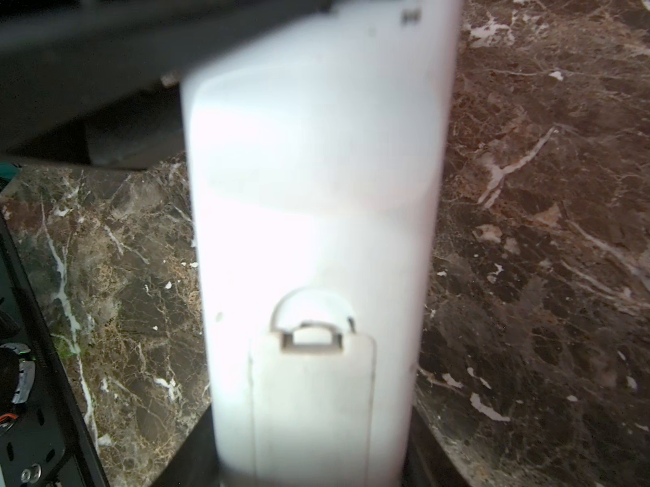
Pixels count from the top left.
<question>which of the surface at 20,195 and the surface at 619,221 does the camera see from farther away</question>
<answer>surface at 20,195</answer>
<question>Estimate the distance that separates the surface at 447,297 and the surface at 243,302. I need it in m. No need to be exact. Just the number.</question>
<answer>0.17</answer>
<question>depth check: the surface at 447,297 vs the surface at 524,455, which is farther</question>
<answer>surface at 447,297</answer>
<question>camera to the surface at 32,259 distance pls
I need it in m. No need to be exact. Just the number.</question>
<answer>0.30</answer>
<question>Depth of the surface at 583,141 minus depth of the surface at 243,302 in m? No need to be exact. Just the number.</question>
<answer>0.14</answer>
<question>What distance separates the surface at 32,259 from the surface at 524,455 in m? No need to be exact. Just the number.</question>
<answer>0.46</answer>
